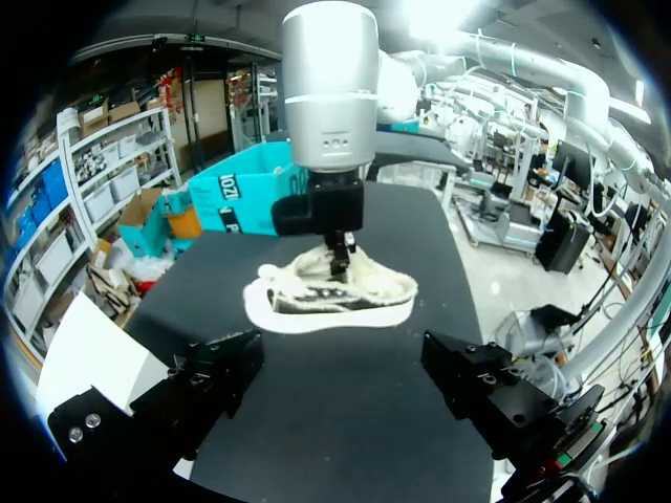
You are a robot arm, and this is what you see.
point x=182, y=129 depth from viewpoint (mm) = 1644
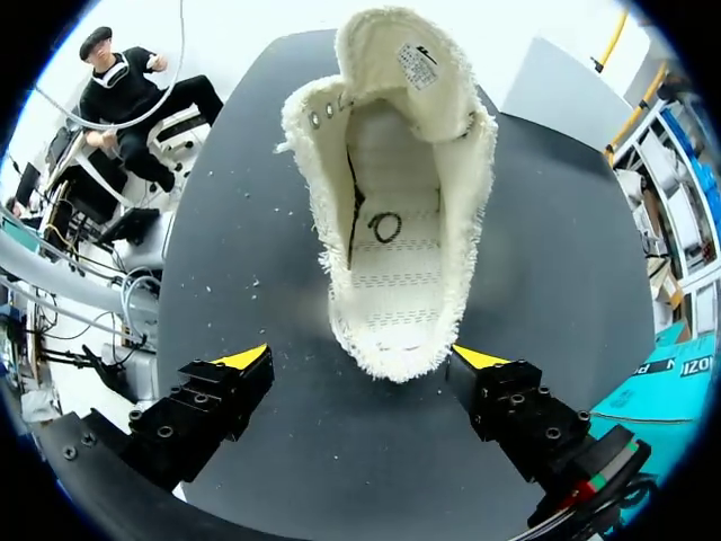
point x=416, y=165 depth from viewpoint (mm) = 182
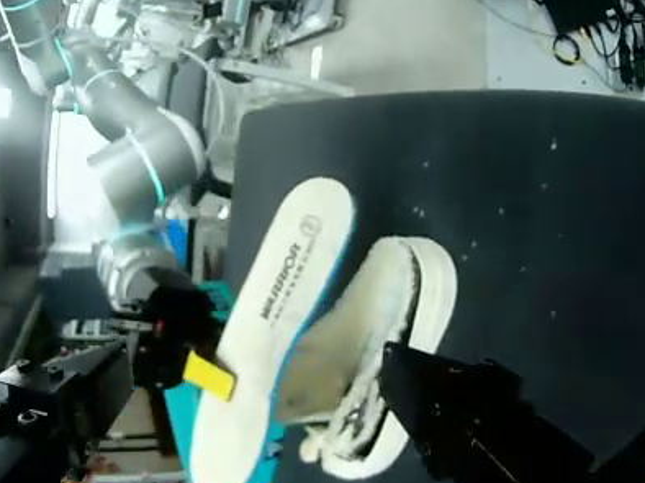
point x=428, y=94 depth from viewpoint (mm) = 295
